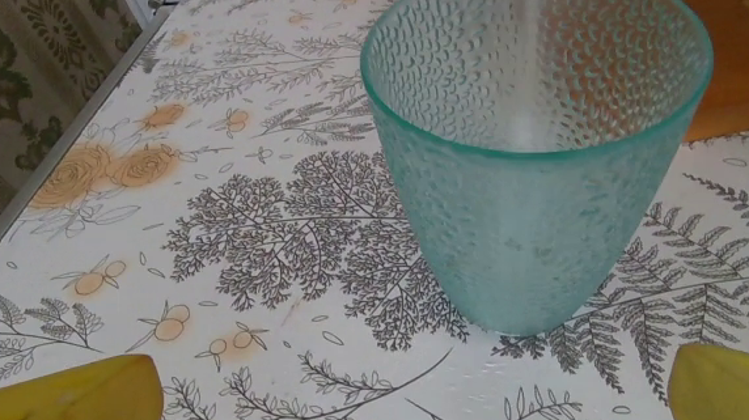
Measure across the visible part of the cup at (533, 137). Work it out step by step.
Real size ≈ 7.4 cm
Edge pixels: (361, 52), (652, 197)
Size in pixels = √((652 - 361)² + (197 - 52)²) = 325 px
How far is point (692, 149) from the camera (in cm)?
21.7
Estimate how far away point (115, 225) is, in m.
0.231
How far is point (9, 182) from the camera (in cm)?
32.2
